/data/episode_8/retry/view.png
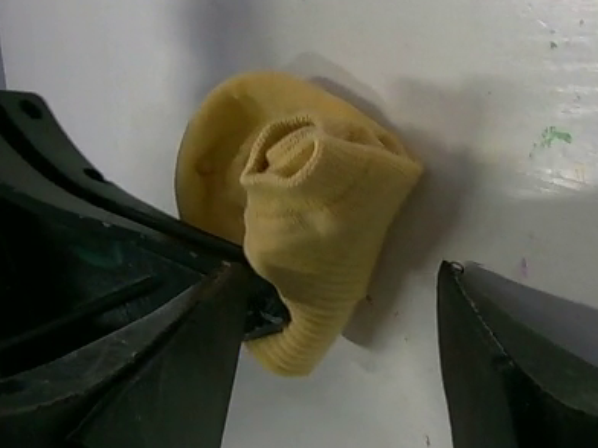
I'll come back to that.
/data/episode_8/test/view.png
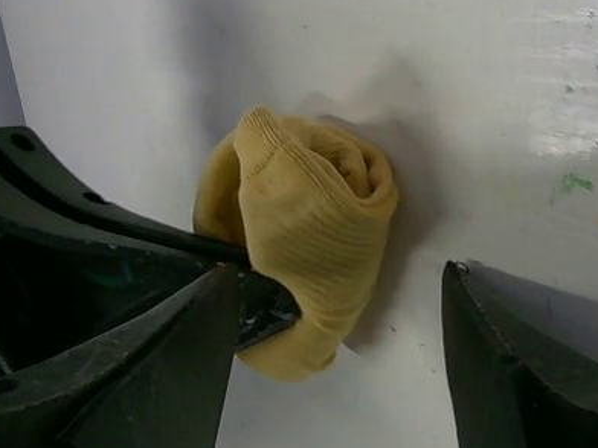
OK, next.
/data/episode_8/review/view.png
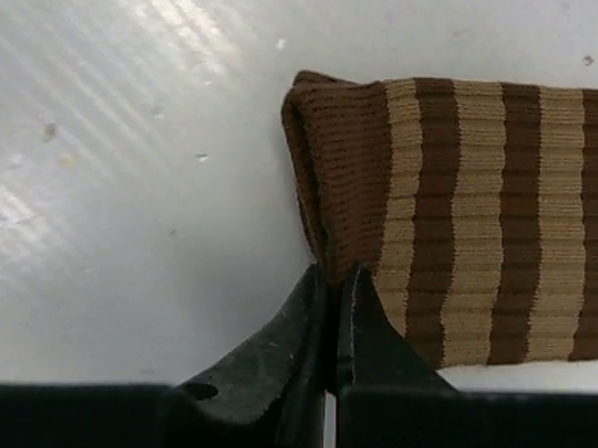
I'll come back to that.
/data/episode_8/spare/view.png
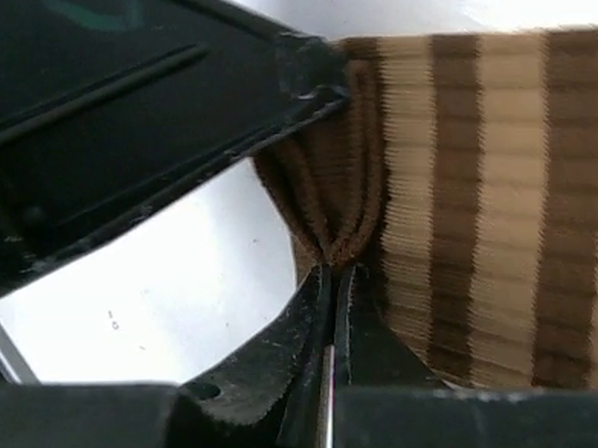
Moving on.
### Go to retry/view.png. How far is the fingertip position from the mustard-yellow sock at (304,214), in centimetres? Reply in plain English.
Something like 2.2 cm.

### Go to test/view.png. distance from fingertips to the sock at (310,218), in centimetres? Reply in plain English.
It's 1.8 cm.

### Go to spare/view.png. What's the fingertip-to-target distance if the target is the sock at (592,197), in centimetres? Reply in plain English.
Around 6.5 cm to the sock at (592,197).

